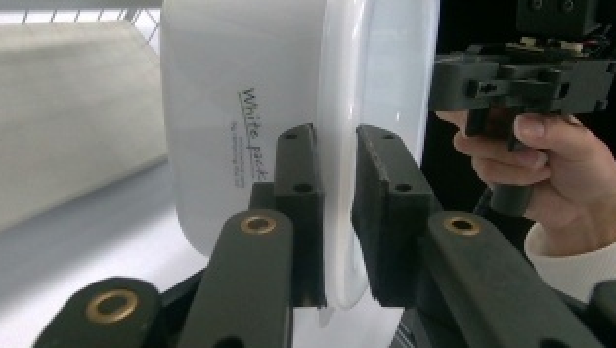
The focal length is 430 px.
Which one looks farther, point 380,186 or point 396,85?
point 396,85

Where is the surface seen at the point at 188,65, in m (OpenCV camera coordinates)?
(-0.042, -0.038, 0.150)

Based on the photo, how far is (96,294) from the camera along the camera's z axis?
0.199 feet

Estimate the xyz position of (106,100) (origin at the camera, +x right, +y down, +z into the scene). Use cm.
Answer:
(-17.4, -6.4, 36.5)

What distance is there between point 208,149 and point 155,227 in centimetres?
21.2

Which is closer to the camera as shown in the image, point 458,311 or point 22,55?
point 458,311

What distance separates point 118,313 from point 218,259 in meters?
0.016

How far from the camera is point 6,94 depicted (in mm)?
306

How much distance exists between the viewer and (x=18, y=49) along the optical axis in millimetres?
333

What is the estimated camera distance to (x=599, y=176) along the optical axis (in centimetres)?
27.0

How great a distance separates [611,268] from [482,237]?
29.5 centimetres

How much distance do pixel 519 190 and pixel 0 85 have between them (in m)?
0.374

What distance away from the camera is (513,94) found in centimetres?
22.1

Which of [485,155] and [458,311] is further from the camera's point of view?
[485,155]

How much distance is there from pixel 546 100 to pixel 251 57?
0.530 ft

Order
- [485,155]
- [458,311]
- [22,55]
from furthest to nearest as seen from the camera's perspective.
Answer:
[22,55], [485,155], [458,311]

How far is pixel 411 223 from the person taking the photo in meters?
0.082

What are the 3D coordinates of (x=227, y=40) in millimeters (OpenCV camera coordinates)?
(-27, -45, 141)

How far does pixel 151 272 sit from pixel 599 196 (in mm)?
320

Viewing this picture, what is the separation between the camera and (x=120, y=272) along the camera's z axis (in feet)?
0.998

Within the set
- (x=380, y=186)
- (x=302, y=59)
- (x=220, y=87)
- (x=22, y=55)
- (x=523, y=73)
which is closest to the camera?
(x=380, y=186)

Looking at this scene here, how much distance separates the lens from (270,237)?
0.073 m

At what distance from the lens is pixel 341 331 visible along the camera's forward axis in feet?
1.367
